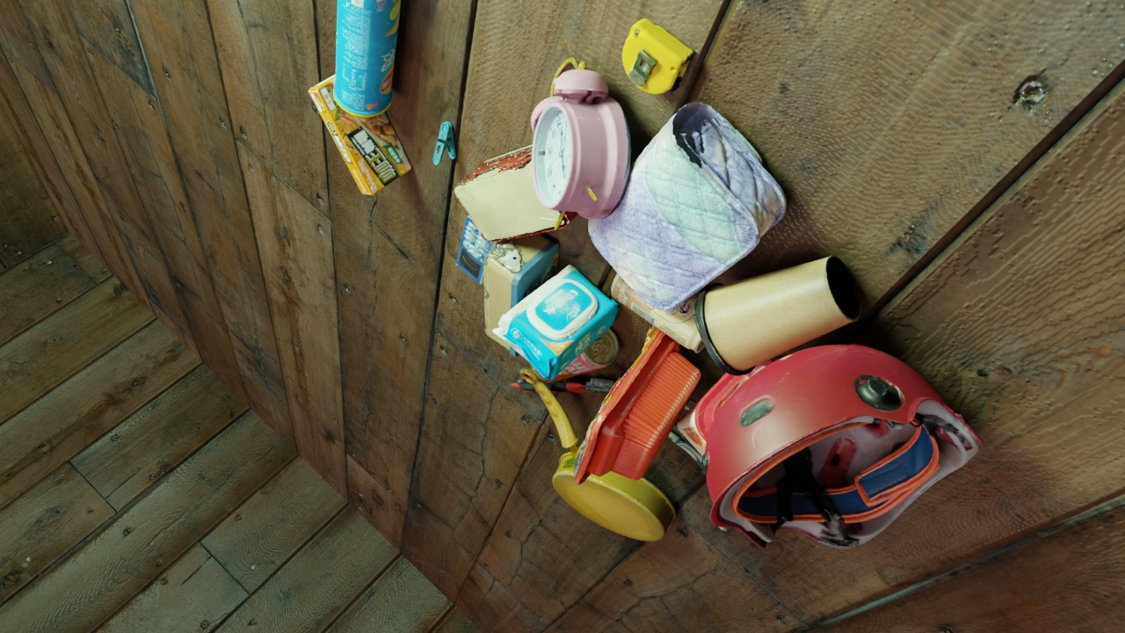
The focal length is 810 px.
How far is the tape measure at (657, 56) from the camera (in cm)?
70.2
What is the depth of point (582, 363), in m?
1.05
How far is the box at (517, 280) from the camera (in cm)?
104.0
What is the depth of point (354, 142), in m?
1.04
